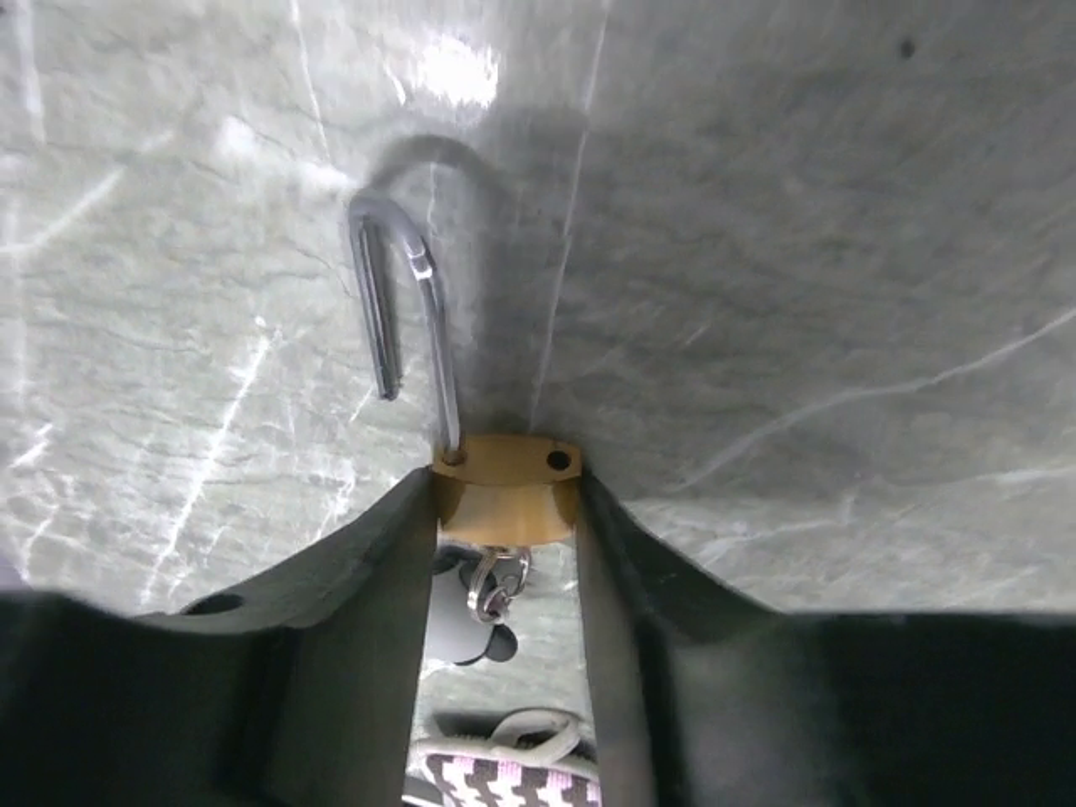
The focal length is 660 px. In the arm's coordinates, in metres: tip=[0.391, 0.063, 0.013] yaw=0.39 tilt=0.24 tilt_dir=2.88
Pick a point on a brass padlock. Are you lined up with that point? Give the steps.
Brass padlock: pixel (506, 486)
Going straight down, the gripper lands at: (509, 485)
Error right in the image ≈ 0.003 m
Error up in the image ≈ 0.014 m
Image right, in the arm's axes = (cos(yaw), sin(yaw)) = (cos(0.39), sin(0.39)) = (0.925, 0.380)
Image up, in the arm's axes = (-sin(yaw), cos(yaw)) = (-0.380, 0.925)
Move = error right · image right + error up · image up = 0.003 · (0.925, 0.380) + 0.014 · (-0.380, 0.925) = (-0.003, 0.014) m
Goal = tip + move = (0.391, 0.063) + (-0.003, 0.014) = (0.388, 0.077) m
Distance to move = √((-0.003)² + 0.014²) = 0.014 m
Lined up (within 0.02 m)? 0.014 < 0.02, so yes
